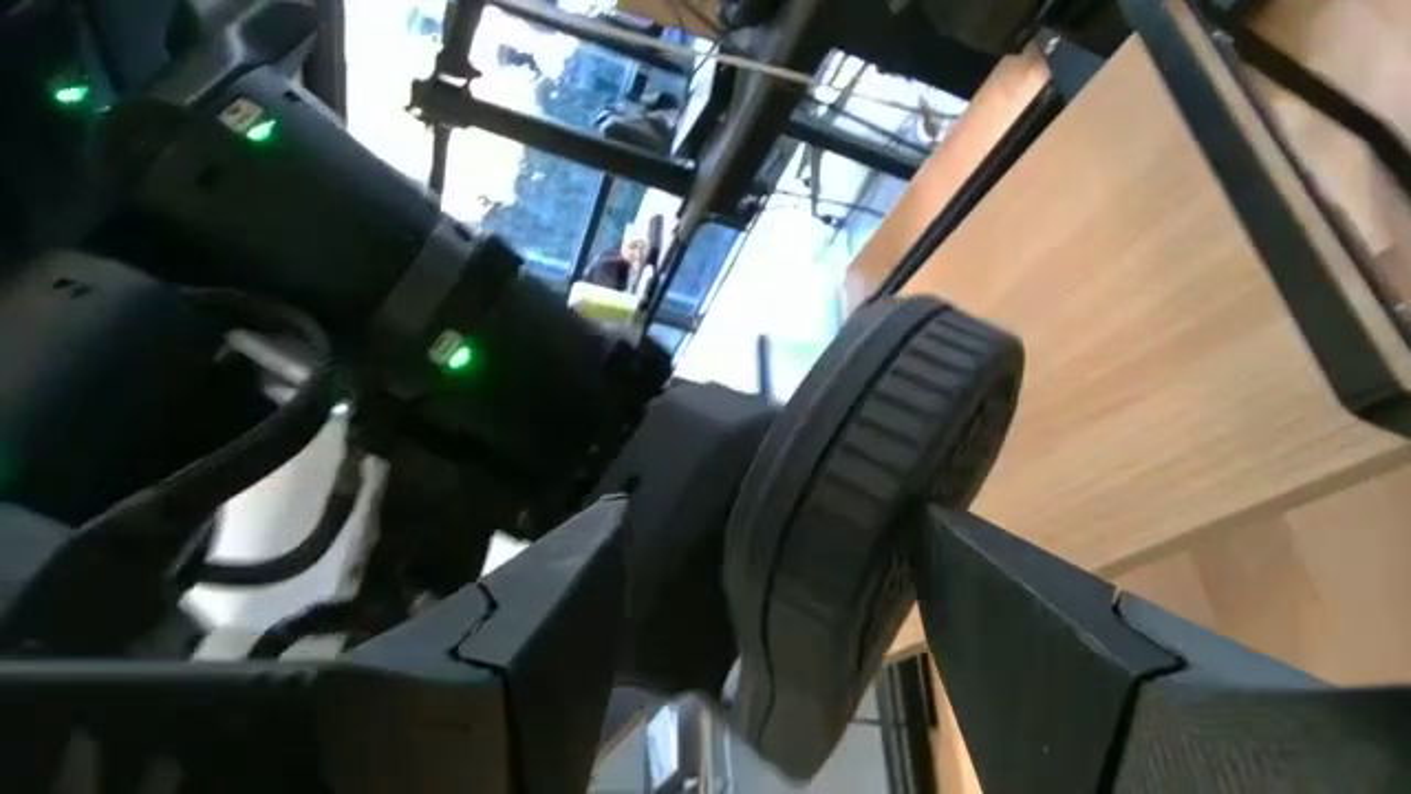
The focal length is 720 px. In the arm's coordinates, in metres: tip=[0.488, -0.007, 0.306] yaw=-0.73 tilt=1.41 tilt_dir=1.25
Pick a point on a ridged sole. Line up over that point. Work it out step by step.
Ridged sole: at (885, 477)
Going straight down, the gripper lands at: (859, 548)
Offset right in the image ~ 0.008 m
Offset up in the image ~ 0.007 m
Image right, in the arm's axes = (cos(yaw), sin(yaw)) = (cos(-0.73), sin(-0.73)) = (0.745, -0.667)
Image up, in the arm's axes = (-sin(yaw), cos(yaw)) = (0.667, 0.745)
Move = offset right * image right + offset up * image up = 0.008 * (0.745, -0.667) + 0.007 * (0.667, 0.745) = (0.011, 0.000) m
Goal = tip + move = (0.488, -0.007) + (0.011, 0.000) = (0.499, -0.007) m
Length of the move = sqrt(0.011**2 + 0.000**2) = 0.011 m
Lined up before moving (within 0.02 m)? 0.011 < 0.02, so yes
